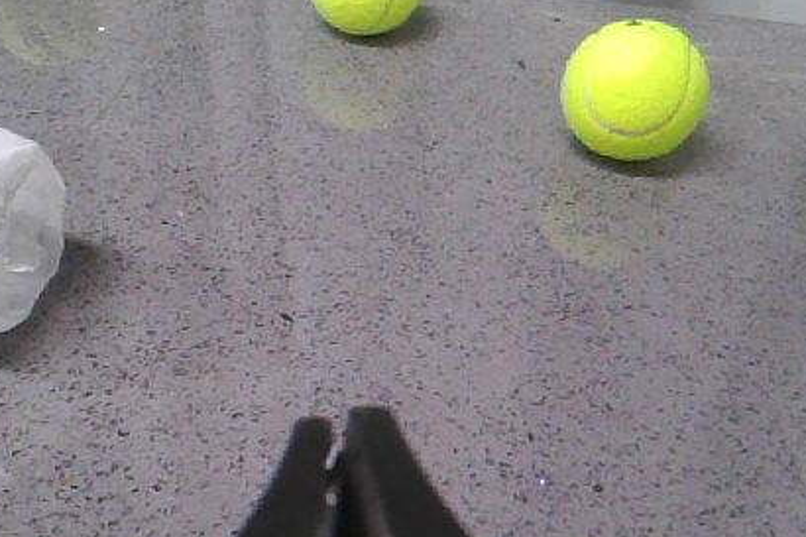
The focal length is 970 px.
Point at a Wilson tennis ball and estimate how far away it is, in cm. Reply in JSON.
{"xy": [637, 77], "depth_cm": 44.2}
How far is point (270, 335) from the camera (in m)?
0.358
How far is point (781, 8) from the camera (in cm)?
66.0
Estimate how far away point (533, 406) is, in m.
0.336
